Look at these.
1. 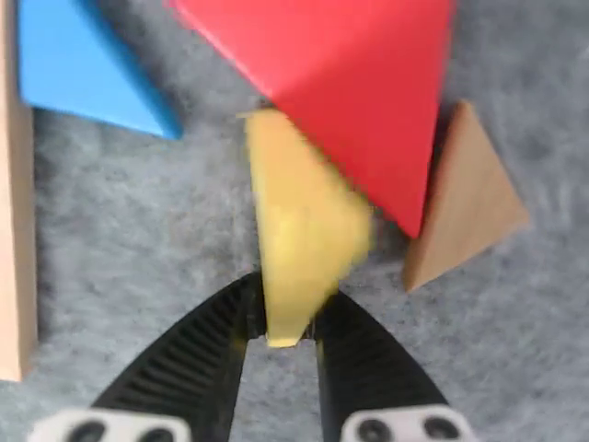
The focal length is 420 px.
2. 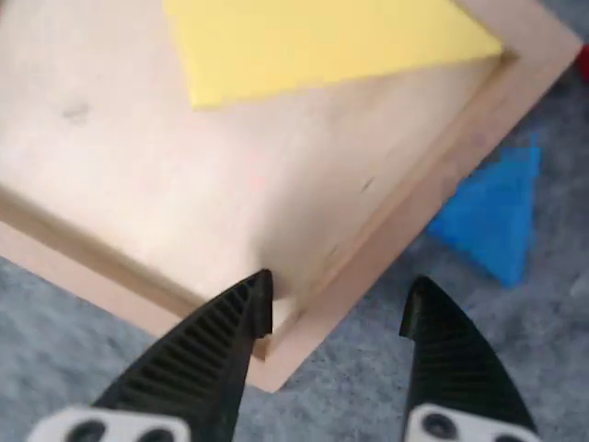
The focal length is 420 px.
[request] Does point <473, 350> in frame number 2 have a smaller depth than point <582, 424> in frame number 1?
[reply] Yep.
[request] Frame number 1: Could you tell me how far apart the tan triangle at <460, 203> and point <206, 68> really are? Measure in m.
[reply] ~0.068 meters.
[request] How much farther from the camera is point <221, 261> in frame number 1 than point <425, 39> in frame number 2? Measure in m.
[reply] 0.025 meters.
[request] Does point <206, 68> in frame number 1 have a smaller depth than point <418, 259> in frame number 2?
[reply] Yep.
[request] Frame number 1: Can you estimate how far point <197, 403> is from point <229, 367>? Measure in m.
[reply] ~0.013 meters.
